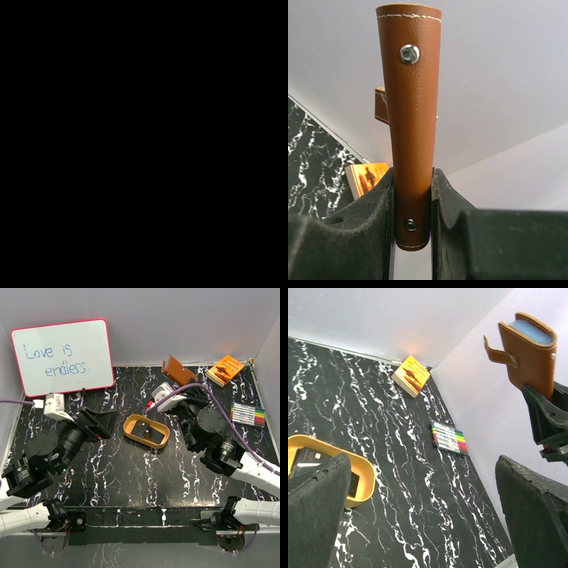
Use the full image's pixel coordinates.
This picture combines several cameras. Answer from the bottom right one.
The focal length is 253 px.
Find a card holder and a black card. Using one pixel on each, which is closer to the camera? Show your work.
Card holder: pixel (529, 355), depth ≈ 27.1 cm
Black card: pixel (308, 462), depth ≈ 47.9 cm
Compare the depths: 27.1 < 47.9
Closer: card holder
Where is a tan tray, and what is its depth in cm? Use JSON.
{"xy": [361, 483], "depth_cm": 54.8}
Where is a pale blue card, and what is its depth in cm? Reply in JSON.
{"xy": [533, 332], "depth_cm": 26.3}
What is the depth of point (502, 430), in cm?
84.0
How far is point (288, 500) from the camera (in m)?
0.083
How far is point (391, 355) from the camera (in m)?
0.901
